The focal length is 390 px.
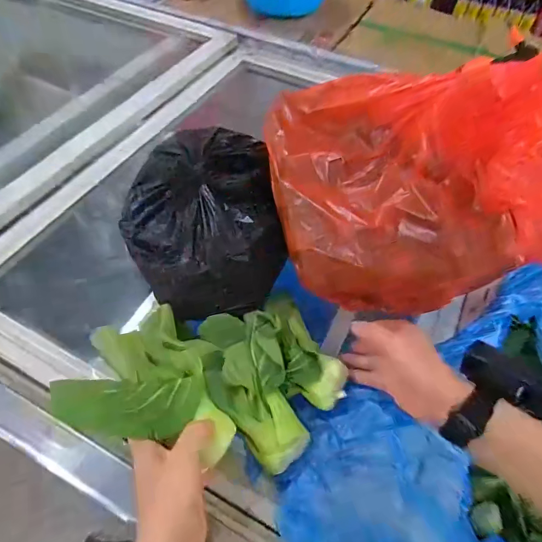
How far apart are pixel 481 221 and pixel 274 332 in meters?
0.237

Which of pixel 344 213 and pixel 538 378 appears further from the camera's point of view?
pixel 538 378

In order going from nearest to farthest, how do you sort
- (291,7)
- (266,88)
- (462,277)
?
1. (462,277)
2. (266,88)
3. (291,7)

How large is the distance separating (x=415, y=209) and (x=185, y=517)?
1.114ft

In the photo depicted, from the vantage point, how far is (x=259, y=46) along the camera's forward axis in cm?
86.8

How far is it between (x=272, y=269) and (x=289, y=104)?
226mm

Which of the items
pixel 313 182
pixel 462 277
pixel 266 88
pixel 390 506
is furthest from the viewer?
pixel 266 88

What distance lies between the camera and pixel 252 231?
0.473 m

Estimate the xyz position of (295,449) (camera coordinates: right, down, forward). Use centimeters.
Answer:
(2.4, 17.3, 37.7)

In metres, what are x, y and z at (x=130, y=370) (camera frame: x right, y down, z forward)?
(-0.127, 0.090, 0.352)

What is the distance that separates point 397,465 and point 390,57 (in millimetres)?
1247

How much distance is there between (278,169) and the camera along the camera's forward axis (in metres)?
0.471

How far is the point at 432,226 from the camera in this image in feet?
1.270

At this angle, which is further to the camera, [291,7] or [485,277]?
[291,7]

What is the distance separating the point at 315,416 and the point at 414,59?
122.5cm

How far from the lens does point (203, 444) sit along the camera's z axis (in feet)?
1.094

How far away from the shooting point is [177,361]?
37.6 centimetres

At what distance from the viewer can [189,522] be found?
296mm

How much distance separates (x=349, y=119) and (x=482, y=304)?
29.9 centimetres

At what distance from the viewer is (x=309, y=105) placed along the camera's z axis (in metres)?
0.499

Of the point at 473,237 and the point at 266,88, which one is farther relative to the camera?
the point at 266,88

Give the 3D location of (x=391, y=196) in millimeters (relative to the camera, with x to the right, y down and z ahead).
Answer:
(127, -79, 411)

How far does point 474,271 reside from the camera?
0.406 m
